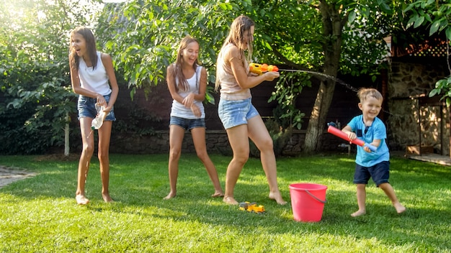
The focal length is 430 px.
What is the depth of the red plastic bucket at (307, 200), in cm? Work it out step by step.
Opposite edges: (307, 182), (307, 222)
Physical size ≈ 26.7 cm
Size in the image = 222 − 182 = 40 px
Depth = focal length × physical size ÷ size in the image = 430 × 26.7 ÷ 40 = 287.0 cm
